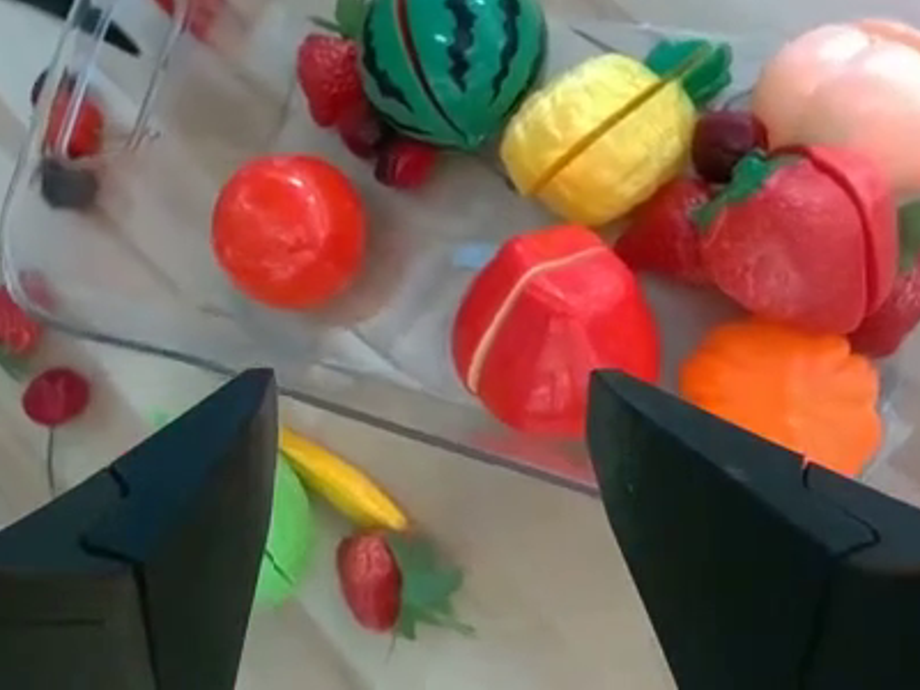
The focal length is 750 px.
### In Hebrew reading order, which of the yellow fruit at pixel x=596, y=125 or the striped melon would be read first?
the yellow fruit

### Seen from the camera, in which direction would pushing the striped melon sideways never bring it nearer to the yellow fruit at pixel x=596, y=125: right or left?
left

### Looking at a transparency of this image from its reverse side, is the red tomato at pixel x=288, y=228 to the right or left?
right

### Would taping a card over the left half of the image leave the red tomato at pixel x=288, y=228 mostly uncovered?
no

